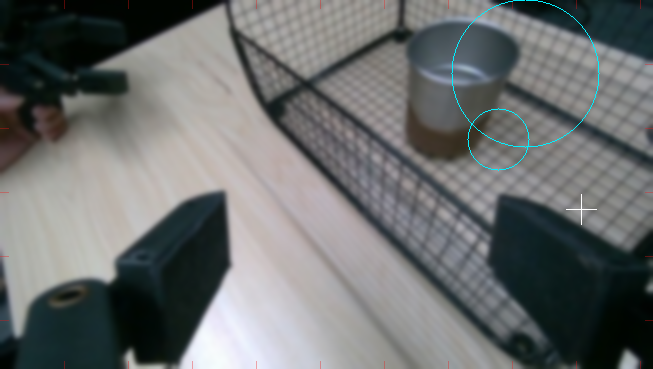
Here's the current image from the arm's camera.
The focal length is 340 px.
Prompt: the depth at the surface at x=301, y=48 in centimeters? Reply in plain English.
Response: It's about 42.8 cm away.

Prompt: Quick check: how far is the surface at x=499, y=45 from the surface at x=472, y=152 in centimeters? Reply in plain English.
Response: It comes to 9.0 cm.

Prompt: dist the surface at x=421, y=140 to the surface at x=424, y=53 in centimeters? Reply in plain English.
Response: I'd say 7.4 cm.

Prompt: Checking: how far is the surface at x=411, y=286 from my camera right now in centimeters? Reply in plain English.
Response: The camera is 24.3 cm from the surface at x=411, y=286.

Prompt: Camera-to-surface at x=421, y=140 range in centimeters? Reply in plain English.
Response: I'd estimate 29.0 cm.

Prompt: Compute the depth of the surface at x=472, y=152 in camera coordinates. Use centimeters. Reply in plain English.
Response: 30.0 cm.

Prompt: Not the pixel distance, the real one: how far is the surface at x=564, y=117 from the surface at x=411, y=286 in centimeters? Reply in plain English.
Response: Just about 21.9 cm.

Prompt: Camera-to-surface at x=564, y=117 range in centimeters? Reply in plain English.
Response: Roughly 30.8 cm.

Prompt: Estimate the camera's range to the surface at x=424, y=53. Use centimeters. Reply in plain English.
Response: It's roughly 28.3 cm from the lens.

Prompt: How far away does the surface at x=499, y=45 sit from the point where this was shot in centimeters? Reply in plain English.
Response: I'd say 25.6 cm.

